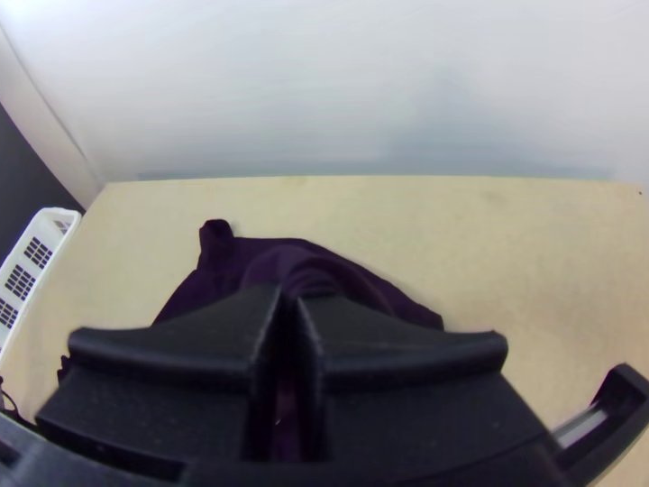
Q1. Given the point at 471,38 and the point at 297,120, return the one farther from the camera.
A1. point at 297,120

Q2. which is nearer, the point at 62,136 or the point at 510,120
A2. point at 510,120

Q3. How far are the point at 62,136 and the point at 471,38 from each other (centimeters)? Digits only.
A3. 131.2

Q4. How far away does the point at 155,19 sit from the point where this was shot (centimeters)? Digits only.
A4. 39.9

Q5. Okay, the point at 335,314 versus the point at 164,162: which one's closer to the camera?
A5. point at 335,314

